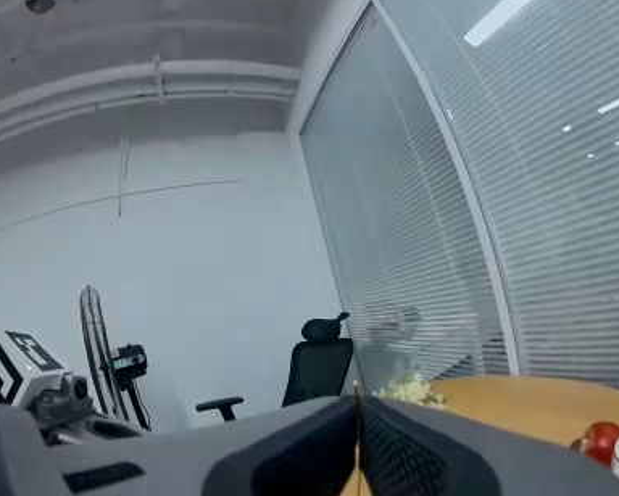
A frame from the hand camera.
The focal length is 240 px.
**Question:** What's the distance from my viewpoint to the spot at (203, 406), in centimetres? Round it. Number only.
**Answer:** 101

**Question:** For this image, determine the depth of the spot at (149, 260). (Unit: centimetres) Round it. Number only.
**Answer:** 151

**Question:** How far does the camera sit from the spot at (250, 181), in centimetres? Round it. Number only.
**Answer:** 181

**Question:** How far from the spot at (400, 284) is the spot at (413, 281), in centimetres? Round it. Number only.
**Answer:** 8

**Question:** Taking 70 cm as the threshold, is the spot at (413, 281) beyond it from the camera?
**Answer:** yes

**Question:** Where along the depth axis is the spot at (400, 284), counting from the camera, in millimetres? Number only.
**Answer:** 981

